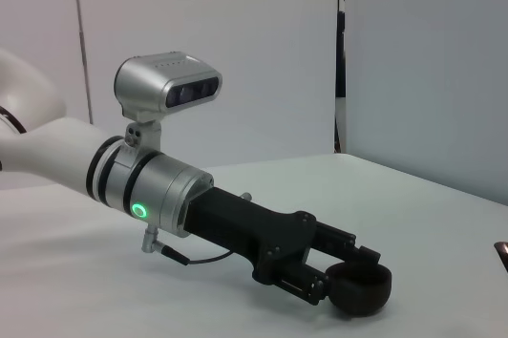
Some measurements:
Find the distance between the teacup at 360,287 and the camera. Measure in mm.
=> 424mm
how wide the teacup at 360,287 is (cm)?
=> 4.8cm
